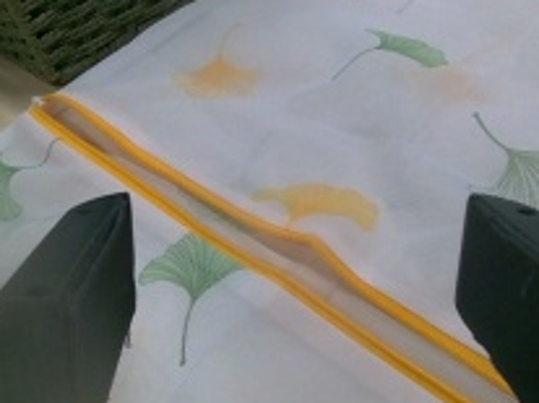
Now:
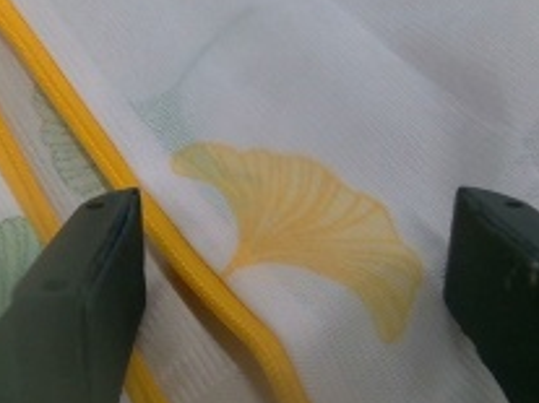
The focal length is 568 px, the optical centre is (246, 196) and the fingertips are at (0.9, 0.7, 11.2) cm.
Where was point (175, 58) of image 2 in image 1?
[240, 162]
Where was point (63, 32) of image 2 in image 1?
[184, 165]
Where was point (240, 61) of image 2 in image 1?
[271, 155]
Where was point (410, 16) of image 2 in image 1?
[345, 115]
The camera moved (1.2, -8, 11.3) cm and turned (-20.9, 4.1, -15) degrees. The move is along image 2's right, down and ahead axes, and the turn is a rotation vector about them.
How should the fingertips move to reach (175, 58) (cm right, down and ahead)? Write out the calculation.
Match in image 1: (240, 162)
Lens distortion: small
Corrected for the turn = (240, 162) rotated by (20.9, -4.1, 15) degrees = (236, -65)
Shift in y = -65 − 58 = -123 px
Pixels from centre = -65 − 196 = -261 px
Depth = (focal length × move down − pixels from centre × move ahead) ÷ shift = (568 × (-8) − (-261) × 11.3) ÷ (-123) = (-4544 − (-2949.3)) ÷ (-123) = -1594.7 ÷ (-123) = 13.0 cm
Right of the camera = (x − centre x) × depth ÷ focal length = (175 − 246) × 13.0 ÷ 568 = -1.6 cm
Down from the camera = (y − centre y) × depth ÷ focal length = (58 − 196) × 13.0 ÷ 568 = -3.2 cm
From the fingertips = (right, down, depth) − fingertips = (-1.6, -3.2, 13.0) − (0.9, 0.7, 11.2) = (-2.5, -3.9, 1.8) cm
Would the fingertips close on that exact spot? no
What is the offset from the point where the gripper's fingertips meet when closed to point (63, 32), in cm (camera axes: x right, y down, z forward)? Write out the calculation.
Match in image 1: (184, 165)
Lens distortion: small
Corrected for the turn = (184, 165) rotated by (20.9, -4.1, 15) degrees = (175, -80)
Shift in x = 175 − 63 = 112 px
Pixels from centre = 175 − 246 = -71 px
Depth = (focal length × move right − pixels from centre × move ahead) ÷ shift = (568 × 1.2 − (-71) × 11.3) ÷ 112 = (681.6 − (-802.3)) ÷ 112 = 1483.9 ÷ 112 = 13.2 cm
Right of the camera = (x − centre x) × depth ÷ focal length = (63 − 246) × 13.2 ÷ 568 = -4.3 cm
Down from the camera = (y − centre y) × depth ÷ focal length = (32 − 196) × 13.2 ÷ 568 = -3.8 cm
From the fingertips = (right, down, depth) − fingertips = (-4.3, -3.8, 13.2) − (0.9, 0.7, 11.2) = (-5.2, -4.5, 2.0) cm
Would the fingertips close on that exact spot? no
